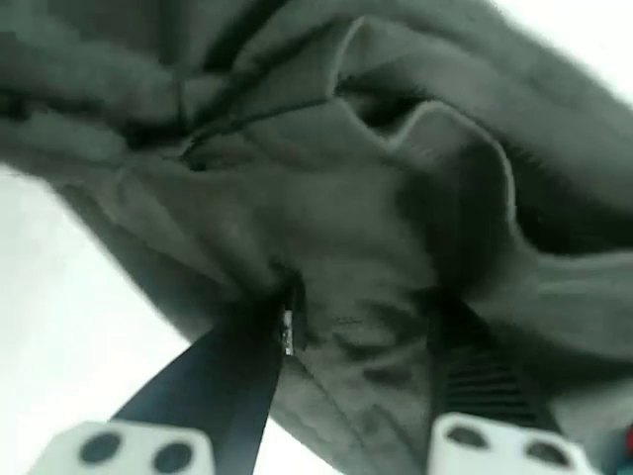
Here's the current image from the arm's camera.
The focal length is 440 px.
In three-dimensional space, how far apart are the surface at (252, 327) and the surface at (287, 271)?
18 millimeters
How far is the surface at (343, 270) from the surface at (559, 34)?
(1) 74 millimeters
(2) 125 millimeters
(1) 74 millimeters
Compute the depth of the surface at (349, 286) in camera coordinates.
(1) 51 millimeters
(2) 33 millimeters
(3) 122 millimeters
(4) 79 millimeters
(3) 122 millimeters
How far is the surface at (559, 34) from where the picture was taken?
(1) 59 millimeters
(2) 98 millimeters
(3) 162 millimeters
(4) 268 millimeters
(2) 98 millimeters
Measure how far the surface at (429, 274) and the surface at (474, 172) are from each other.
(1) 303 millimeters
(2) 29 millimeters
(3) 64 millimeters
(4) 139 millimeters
(2) 29 millimeters
